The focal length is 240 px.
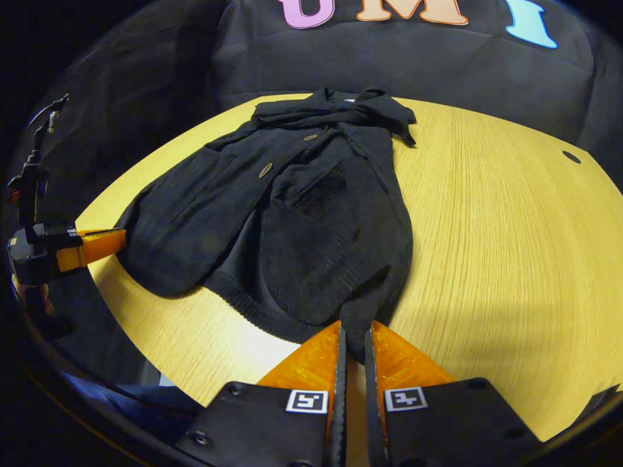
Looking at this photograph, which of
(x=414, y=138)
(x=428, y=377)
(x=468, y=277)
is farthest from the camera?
(x=414, y=138)

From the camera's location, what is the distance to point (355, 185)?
0.764ft

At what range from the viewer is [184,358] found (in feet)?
0.472

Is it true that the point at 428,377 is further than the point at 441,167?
No

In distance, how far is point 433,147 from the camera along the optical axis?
1.038 feet

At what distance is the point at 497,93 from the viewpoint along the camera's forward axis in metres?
0.420

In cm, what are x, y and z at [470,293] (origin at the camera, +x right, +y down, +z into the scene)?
(12.3, 5.3, 15.3)

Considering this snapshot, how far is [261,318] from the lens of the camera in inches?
6.28

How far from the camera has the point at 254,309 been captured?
0.536ft

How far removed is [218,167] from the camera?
0.302 meters

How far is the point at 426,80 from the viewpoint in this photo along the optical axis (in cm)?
54.3

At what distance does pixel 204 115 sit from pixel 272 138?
0.973 meters

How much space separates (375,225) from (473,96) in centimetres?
68.1

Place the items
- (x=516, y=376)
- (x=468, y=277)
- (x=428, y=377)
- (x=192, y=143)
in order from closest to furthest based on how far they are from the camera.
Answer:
(x=428, y=377)
(x=516, y=376)
(x=468, y=277)
(x=192, y=143)

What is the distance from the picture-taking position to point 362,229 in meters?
0.192

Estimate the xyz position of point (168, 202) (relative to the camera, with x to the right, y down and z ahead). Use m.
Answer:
(-0.182, -0.047, 0.262)

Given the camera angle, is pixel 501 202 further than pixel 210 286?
Yes

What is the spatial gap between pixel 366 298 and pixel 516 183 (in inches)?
11.53

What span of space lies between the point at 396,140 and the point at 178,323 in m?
0.388

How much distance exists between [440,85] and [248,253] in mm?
766

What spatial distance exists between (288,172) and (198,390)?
0.250m

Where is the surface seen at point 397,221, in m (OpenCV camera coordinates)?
(0.074, -0.012, 0.199)
